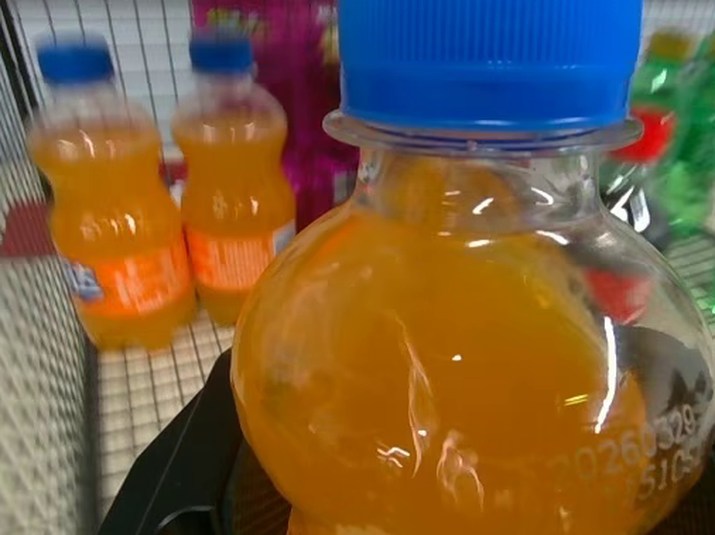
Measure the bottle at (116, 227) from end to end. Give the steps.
Physical size: about 16.1 cm
Edges: (66, 37), (148, 348)
Apparent size = sqrt((148 - 66)^2 + (348 - 37)^2) = 322 px
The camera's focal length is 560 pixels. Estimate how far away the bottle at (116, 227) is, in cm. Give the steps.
Distance = focal length * physical size / apparent size = 560 * 16.1 / 322 = 28.0 cm
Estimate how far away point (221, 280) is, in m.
0.313
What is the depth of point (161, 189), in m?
0.283
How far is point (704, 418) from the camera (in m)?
0.065
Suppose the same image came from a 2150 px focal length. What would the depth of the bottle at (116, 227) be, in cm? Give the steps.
Distance = focal length * physical size / apparent size = 2150 * 16.1 / 322 = 107.5 cm
